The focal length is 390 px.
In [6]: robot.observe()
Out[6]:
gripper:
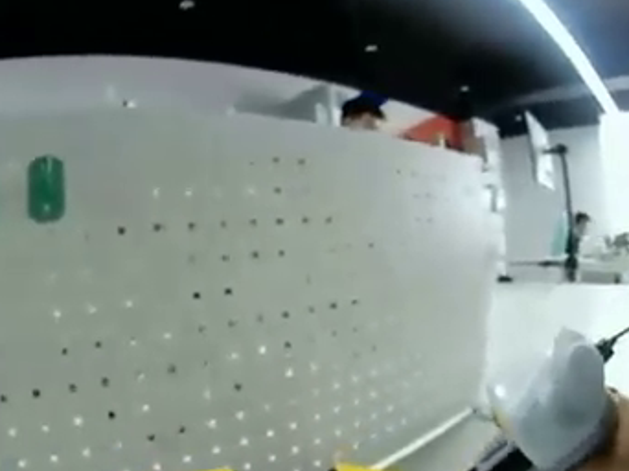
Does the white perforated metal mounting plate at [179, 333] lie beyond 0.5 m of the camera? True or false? False.
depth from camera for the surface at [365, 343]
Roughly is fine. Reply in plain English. In this image, the depth of the surface at [365, 343] is roughly 0.37 m.
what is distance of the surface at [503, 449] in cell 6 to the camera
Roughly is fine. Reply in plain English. The camera sees the surface at [503, 449] in cell 6 at a depth of 0.24 m.
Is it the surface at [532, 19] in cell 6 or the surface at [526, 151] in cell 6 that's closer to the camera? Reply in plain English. Comparing the surface at [532, 19] in cell 6 and the surface at [526, 151] in cell 6, the smaller distance from the camera belongs to the surface at [532, 19] in cell 6.
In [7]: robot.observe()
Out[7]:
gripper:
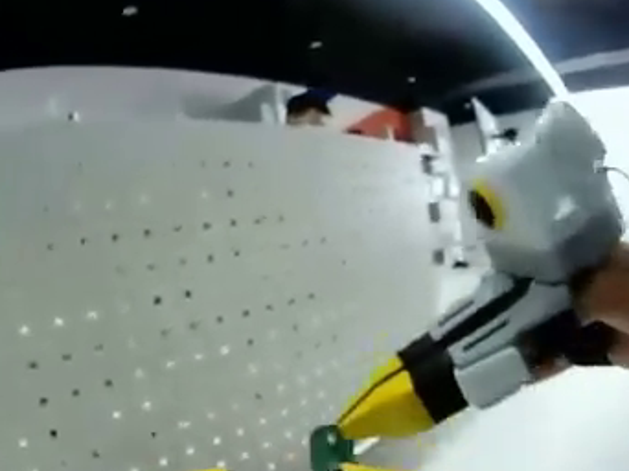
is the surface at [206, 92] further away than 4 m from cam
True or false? False.
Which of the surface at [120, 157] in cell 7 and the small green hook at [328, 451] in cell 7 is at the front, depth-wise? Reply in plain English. Of the surface at [120, 157] in cell 7 and the small green hook at [328, 451] in cell 7, the shallower in depth is the small green hook at [328, 451] in cell 7.
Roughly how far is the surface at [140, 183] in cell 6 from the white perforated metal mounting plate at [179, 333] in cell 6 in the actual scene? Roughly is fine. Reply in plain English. The surface at [140, 183] in cell 6 and the white perforated metal mounting plate at [179, 333] in cell 6 sit about 0.11 m from each other.
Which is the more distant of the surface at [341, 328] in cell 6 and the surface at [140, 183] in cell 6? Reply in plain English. Out of the surface at [341, 328] in cell 6 and the surface at [140, 183] in cell 6, the one further from the camera is the surface at [341, 328] in cell 6.
